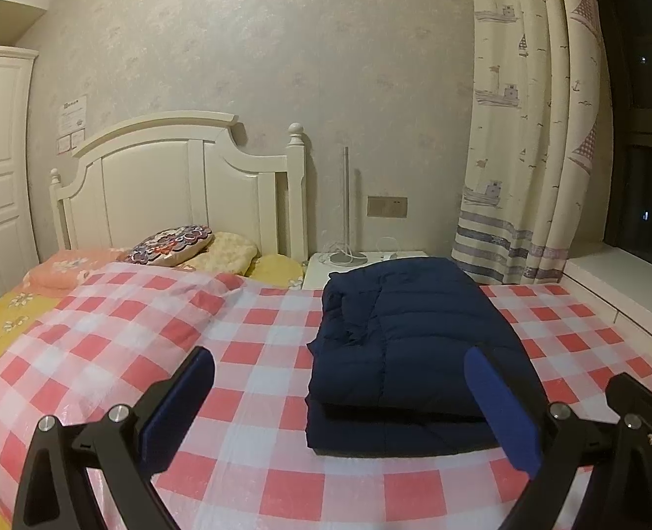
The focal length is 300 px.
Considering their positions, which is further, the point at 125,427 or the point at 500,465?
the point at 500,465

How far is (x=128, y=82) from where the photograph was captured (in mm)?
1101

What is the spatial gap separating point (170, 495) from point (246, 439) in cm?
11.3

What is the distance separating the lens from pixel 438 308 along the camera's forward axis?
33.9 cm

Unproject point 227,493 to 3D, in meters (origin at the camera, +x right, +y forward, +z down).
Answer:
(-0.098, 0.222, 0.219)

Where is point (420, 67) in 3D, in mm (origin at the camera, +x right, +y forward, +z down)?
(399, 1071, -852)

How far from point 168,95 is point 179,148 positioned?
29.5 centimetres

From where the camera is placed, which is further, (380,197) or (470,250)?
(380,197)

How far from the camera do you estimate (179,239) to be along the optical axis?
3.372ft

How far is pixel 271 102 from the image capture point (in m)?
1.16

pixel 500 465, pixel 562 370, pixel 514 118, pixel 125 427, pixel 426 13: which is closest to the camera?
pixel 125 427

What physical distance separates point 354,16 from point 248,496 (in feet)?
5.00

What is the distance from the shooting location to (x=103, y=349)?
1.133 ft

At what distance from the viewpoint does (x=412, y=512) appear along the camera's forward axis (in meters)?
0.20

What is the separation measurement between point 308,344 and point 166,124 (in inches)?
48.31

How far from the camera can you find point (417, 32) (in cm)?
100.9

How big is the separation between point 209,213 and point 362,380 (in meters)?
1.22

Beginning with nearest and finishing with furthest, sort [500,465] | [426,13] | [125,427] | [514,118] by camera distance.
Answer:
[125,427]
[500,465]
[514,118]
[426,13]

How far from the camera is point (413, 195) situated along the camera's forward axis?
4.167 ft

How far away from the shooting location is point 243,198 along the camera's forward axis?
125.7cm

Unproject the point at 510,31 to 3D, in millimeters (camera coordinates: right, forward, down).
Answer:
(660, 708, -857)

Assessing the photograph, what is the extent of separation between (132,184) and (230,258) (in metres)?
0.71

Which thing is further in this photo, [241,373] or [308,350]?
[308,350]
